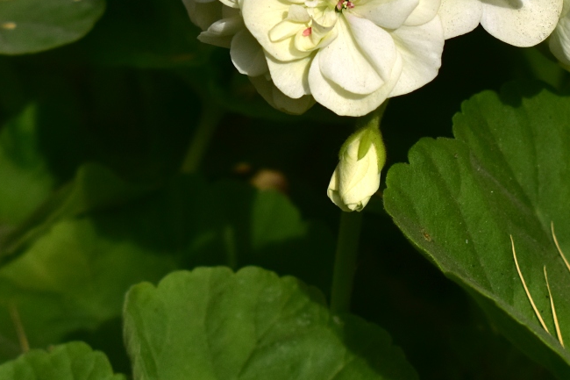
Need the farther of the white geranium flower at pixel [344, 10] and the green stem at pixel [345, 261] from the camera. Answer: Looking at the white geranium flower at pixel [344, 10] and the green stem at pixel [345, 261], the one further back is the green stem.
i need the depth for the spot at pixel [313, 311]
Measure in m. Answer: The depth of the spot at pixel [313, 311] is 0.316m.
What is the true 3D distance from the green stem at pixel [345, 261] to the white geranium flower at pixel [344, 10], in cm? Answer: The distance separating the green stem at pixel [345, 261] and the white geranium flower at pixel [344, 10] is roughly 6.3cm.
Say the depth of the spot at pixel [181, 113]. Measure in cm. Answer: In this image, the depth of the spot at pixel [181, 113] is roughly 41.9cm.
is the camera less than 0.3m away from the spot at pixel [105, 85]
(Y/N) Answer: N.
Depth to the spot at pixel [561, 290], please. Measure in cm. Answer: From the viewpoint of this photo, the spot at pixel [561, 290] is 30.3cm away.
